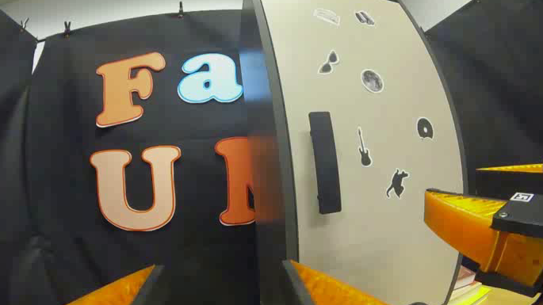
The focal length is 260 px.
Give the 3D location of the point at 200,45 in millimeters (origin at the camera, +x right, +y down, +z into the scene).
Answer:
(-274, -501, 922)

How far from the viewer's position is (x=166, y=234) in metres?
0.709

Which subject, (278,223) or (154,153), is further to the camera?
(154,153)

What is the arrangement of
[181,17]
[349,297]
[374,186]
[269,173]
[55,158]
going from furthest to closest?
[181,17] → [55,158] → [269,173] → [374,186] → [349,297]

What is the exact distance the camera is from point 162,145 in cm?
76.0

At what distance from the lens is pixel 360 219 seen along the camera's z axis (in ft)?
1.131

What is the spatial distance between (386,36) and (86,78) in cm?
103.5

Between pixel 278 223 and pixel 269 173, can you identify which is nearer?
pixel 278 223

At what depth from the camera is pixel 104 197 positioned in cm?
69.0

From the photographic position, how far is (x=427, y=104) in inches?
15.92

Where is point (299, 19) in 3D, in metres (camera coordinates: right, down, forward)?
(0.062, -0.271, 0.401)

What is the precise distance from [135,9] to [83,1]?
1.570 ft

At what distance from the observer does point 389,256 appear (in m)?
0.346

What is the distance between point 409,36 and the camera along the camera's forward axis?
1.425ft

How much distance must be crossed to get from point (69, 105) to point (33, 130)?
18.6cm

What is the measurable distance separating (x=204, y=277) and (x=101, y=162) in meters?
0.558

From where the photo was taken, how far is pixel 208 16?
98.0cm

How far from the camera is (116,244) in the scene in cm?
68.1

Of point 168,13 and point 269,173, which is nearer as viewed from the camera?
point 269,173

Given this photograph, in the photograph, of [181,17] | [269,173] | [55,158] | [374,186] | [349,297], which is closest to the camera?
[349,297]

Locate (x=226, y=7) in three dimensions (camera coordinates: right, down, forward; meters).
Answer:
(-0.190, -0.836, 1.075)

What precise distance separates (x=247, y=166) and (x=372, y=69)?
50.2 centimetres

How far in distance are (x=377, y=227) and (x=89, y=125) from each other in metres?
0.932
